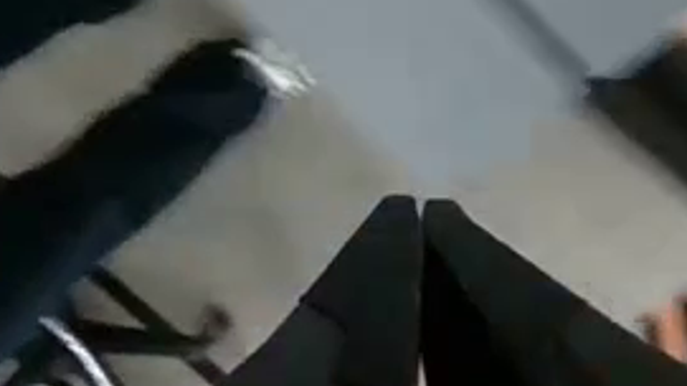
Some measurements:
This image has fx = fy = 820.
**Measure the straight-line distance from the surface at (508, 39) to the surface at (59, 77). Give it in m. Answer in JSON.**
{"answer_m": 1.313}

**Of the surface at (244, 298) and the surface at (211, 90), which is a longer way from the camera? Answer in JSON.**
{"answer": "surface at (244, 298)"}

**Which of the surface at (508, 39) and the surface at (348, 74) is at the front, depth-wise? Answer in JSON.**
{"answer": "surface at (508, 39)"}

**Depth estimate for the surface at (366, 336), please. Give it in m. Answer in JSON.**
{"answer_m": 0.069}

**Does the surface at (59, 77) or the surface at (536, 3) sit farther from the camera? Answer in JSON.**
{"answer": "surface at (59, 77)"}

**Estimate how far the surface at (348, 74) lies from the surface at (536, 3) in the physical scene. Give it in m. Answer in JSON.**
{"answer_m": 0.039}

